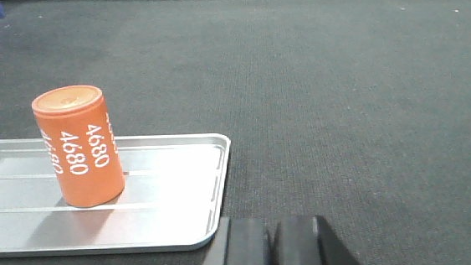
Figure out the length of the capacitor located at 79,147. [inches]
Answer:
3.5 in
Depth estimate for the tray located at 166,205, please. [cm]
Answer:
31.2 cm
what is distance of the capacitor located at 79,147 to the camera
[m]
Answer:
0.287 m
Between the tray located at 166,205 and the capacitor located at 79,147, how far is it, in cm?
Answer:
7.5 cm
